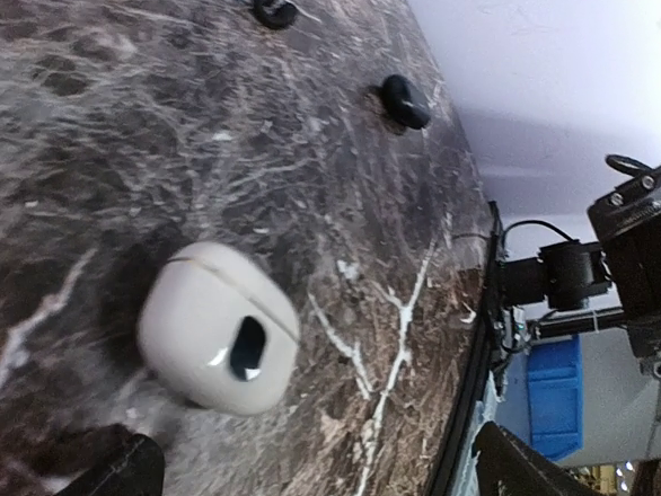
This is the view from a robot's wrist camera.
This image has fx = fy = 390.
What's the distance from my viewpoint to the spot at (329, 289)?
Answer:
18 cm.
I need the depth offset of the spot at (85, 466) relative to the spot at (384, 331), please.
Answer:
-14 cm.
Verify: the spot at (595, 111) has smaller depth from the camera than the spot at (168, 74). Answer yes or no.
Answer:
No.
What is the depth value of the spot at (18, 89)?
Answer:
8 cm.
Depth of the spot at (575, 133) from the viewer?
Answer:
54 cm.
